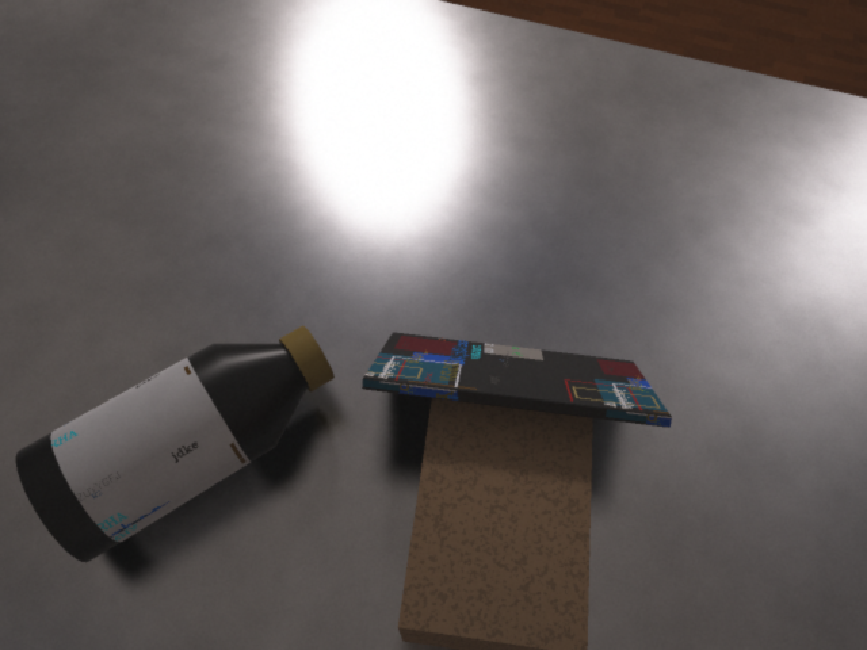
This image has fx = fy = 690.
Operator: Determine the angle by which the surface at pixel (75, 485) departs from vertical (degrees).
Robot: 68
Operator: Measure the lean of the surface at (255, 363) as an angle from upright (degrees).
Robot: 59
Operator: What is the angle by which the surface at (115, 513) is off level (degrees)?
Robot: 62
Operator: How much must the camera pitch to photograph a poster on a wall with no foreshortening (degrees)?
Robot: 60
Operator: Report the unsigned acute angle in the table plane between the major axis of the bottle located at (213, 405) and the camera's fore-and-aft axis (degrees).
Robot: 55
